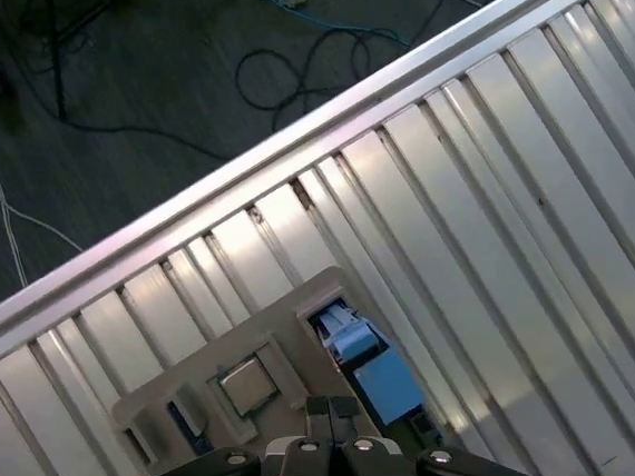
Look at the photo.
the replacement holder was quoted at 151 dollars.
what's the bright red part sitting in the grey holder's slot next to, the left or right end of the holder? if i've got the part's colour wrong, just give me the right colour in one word blue
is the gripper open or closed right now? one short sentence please the gripper looks closed.
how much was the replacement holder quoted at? 151 dollars
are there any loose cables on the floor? yes, there are
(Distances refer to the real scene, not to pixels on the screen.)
how far is it point [173, 268] to point [547, 59]
Roughly is fine. I get 35 centimetres.
The slatted metal desk at pixel [526, 176] vs point [82, 243]: is the first one farther from the camera? No
What is the depth value of the small square chip at pixel [245, 386]? Roughly is fine. 32 centimetres.
